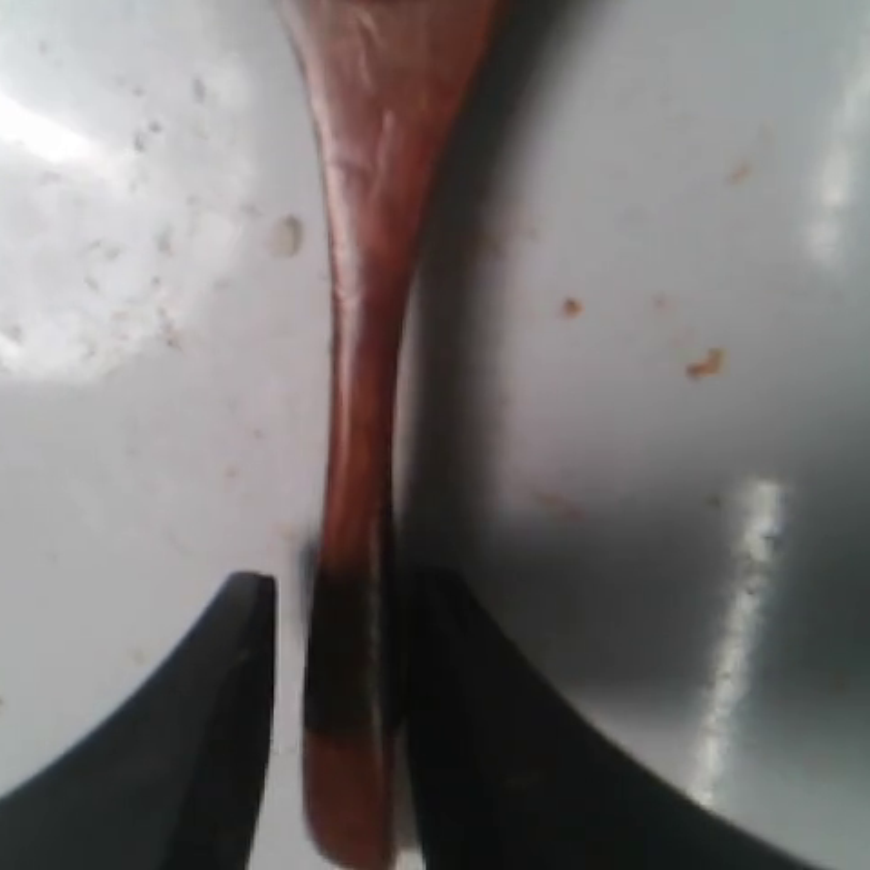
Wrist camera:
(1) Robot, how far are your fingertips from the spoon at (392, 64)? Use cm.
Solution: 7.3
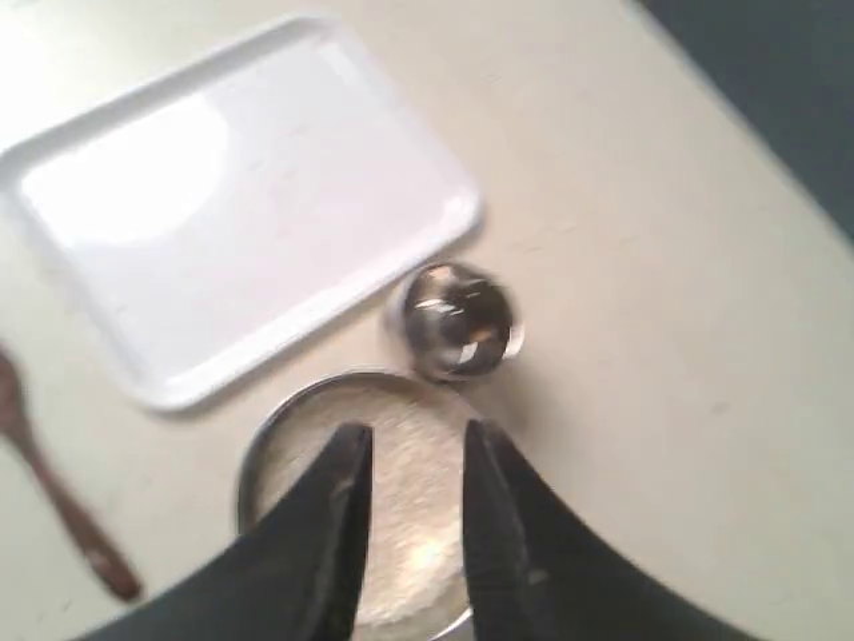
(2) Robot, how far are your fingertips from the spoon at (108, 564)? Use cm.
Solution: 31.3
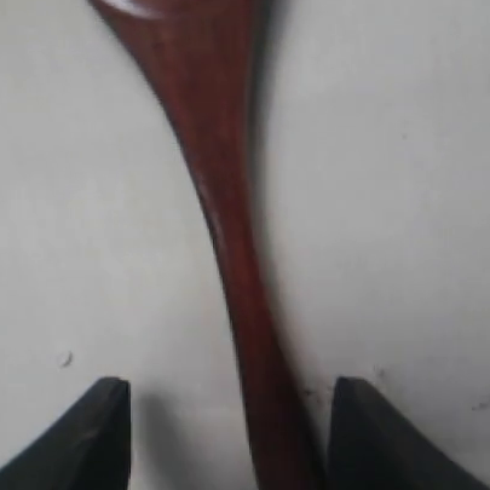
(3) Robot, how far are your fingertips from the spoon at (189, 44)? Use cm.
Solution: 7.1
